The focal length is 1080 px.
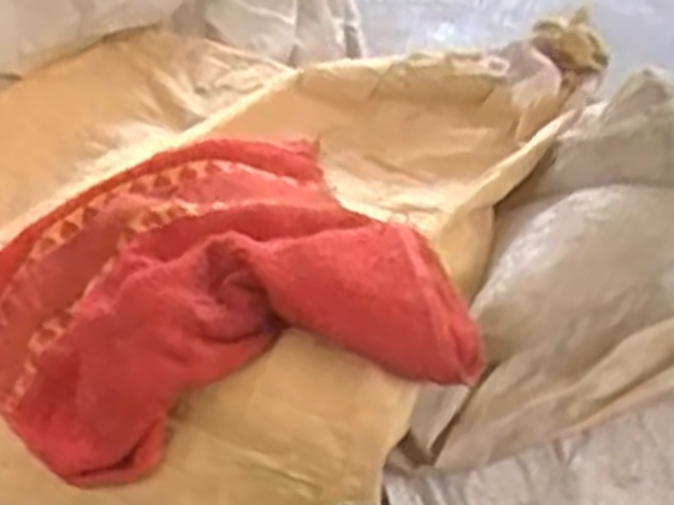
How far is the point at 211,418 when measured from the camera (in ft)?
1.937

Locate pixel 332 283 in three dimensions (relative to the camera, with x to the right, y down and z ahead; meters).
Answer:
(-0.003, 0.016, 0.567)

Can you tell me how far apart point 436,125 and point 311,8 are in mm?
509

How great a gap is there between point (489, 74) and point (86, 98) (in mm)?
368

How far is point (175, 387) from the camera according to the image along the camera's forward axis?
57.1cm

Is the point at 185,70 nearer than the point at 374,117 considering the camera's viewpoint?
No

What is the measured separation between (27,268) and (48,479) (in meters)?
0.138

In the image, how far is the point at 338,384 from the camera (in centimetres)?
57.1

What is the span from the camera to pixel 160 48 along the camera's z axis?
101.5 centimetres

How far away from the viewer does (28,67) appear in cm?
96.7

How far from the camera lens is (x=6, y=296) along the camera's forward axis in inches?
26.86

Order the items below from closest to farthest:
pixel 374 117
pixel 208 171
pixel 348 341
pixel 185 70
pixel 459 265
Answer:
pixel 348 341, pixel 459 265, pixel 208 171, pixel 374 117, pixel 185 70

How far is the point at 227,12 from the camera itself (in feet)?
3.630

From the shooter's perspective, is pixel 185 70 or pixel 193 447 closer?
pixel 193 447

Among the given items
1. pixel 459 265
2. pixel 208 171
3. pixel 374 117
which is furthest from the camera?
pixel 374 117

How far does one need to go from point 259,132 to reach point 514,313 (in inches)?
10.25

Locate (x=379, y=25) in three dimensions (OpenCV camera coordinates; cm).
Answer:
(6.0, -32.9, 161.4)

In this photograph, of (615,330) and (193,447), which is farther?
(615,330)

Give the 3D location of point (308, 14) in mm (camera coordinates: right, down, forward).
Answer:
(-33, -270, 1247)

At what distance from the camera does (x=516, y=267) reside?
61.2 cm

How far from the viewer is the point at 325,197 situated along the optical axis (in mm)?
722

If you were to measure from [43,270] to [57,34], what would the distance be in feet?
1.210

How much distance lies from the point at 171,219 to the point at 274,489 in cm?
17.7
